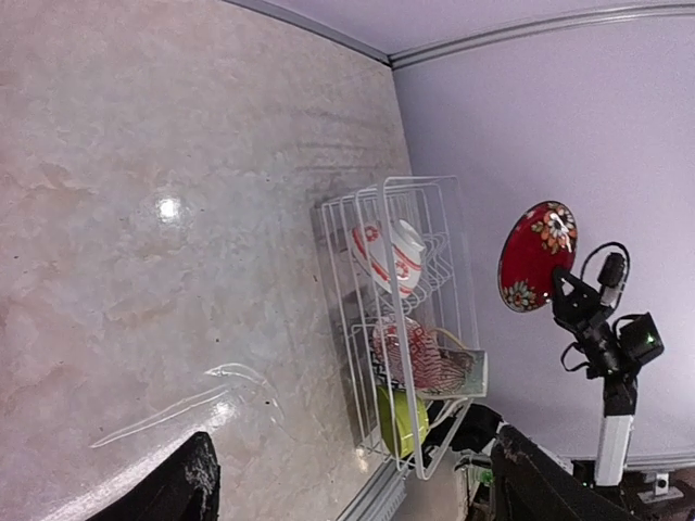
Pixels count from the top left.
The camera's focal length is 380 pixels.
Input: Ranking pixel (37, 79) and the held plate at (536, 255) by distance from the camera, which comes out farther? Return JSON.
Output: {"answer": "held plate at (536, 255)"}
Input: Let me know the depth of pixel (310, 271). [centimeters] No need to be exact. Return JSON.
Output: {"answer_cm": 47}
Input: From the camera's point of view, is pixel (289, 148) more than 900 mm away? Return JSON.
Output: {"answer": false}
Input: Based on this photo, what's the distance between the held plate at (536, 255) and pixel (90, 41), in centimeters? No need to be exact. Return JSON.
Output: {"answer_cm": 59}
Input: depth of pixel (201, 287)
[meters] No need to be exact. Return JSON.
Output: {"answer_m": 0.34}
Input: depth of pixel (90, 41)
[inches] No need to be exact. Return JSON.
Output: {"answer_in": 9}
